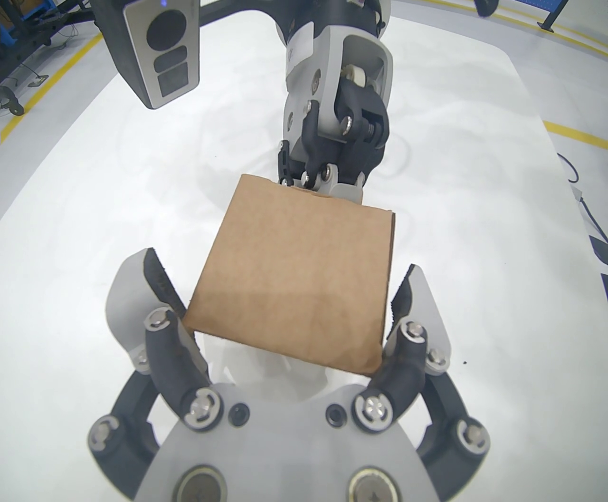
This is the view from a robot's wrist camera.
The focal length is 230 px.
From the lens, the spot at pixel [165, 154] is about 22.8 cm away.
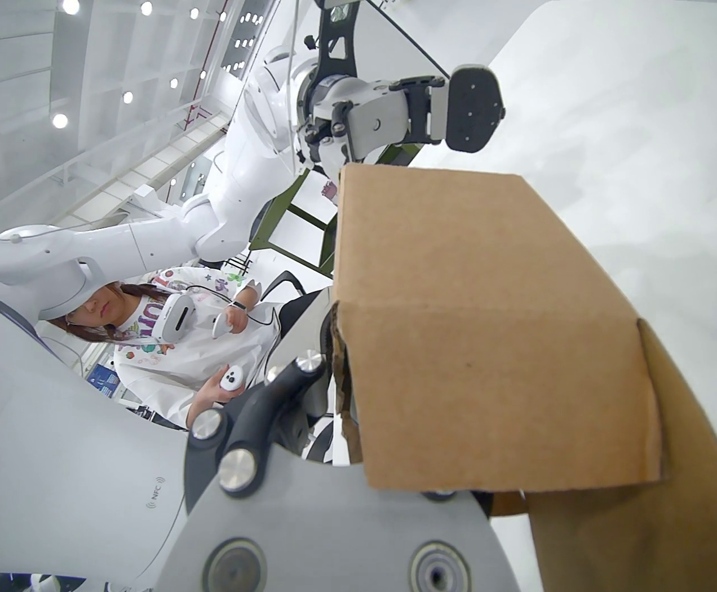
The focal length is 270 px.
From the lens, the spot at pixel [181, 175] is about 550.8 cm away.
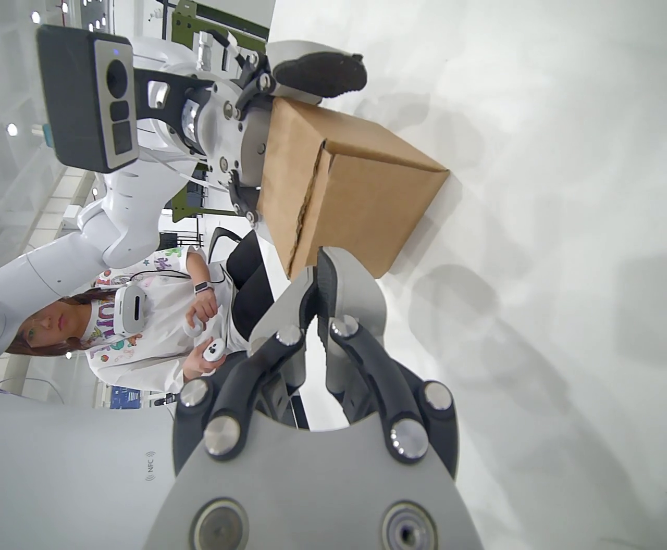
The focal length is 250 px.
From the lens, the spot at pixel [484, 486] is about 12.4 cm away.
